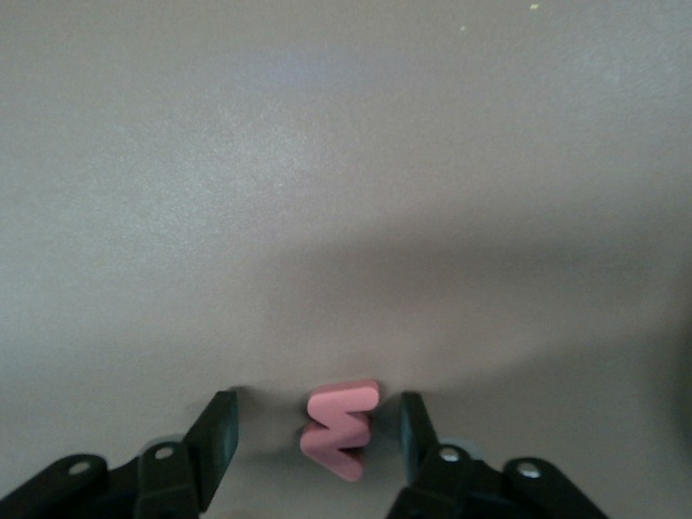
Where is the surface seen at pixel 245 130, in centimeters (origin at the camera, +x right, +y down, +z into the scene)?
(-3.6, -4.6, 14.6)

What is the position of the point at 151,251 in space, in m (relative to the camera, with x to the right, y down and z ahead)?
(-0.072, -0.004, 0.153)

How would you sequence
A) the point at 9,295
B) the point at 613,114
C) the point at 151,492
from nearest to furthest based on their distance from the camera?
the point at 151,492, the point at 613,114, the point at 9,295

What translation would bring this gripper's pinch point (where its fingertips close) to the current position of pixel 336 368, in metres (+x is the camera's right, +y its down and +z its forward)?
(0.006, -0.021, -0.011)

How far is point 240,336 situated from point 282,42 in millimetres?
105

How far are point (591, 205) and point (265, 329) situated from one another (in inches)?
4.79

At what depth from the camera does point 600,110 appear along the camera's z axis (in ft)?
0.45

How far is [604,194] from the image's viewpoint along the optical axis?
140 mm

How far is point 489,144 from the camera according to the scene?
0.14m

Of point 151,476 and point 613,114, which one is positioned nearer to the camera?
point 151,476

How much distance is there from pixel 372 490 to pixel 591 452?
8.1 centimetres

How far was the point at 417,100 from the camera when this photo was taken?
14.1 centimetres

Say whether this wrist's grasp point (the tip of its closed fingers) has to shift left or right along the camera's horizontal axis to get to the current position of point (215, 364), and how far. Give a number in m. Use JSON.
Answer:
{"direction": "left", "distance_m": 0.039}

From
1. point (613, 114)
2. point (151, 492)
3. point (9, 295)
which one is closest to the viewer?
point (151, 492)

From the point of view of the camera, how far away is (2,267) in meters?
0.16

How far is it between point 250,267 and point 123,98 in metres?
0.07

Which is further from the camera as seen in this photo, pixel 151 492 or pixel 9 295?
pixel 9 295

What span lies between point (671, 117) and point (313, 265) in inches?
5.09

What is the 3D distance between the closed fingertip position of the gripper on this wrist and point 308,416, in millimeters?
10

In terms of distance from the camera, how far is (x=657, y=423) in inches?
5.78

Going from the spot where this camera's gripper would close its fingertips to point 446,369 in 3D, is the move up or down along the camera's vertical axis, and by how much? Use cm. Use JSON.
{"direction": "up", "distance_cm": 2.1}

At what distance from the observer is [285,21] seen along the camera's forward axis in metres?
0.14

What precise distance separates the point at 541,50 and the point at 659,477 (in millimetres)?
155

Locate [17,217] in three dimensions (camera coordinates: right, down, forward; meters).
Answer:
(-0.124, -0.016, 0.155)

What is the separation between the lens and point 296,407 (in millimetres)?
155

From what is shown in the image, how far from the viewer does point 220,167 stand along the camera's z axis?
14.8cm
